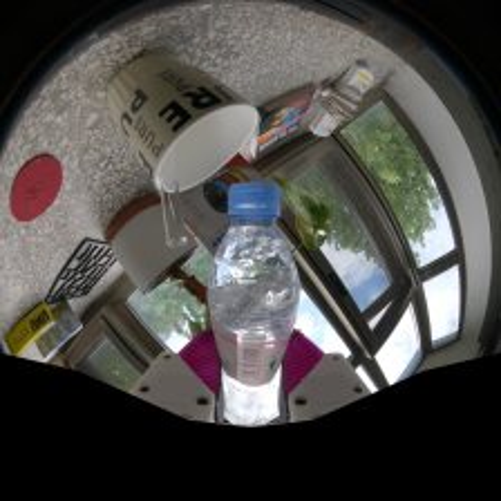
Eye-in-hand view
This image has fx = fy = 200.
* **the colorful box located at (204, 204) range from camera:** 41.3 centimetres
